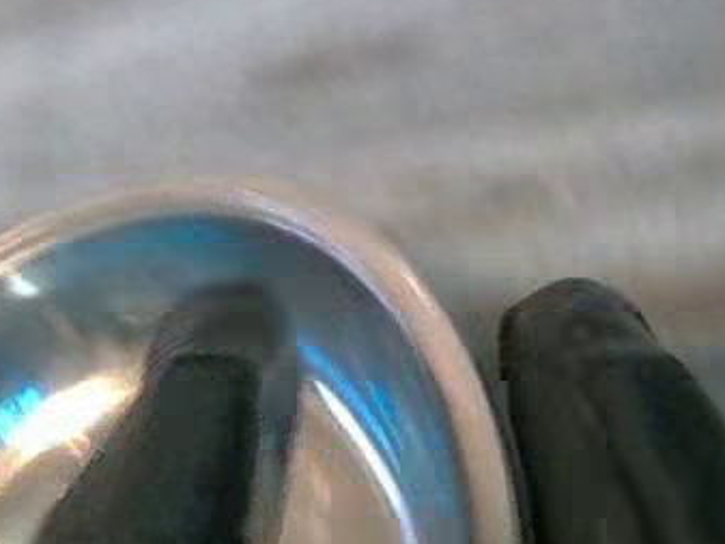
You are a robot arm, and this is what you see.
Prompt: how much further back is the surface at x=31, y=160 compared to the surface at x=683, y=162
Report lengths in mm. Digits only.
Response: 79

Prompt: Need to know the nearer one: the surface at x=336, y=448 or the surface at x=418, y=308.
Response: surface at x=418, y=308

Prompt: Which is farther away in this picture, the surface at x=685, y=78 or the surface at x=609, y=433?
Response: surface at x=685, y=78

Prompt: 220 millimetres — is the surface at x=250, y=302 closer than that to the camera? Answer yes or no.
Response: Yes.

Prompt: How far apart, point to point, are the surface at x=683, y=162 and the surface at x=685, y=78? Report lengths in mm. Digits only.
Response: 16

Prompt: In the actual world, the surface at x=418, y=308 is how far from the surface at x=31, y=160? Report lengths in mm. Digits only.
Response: 128

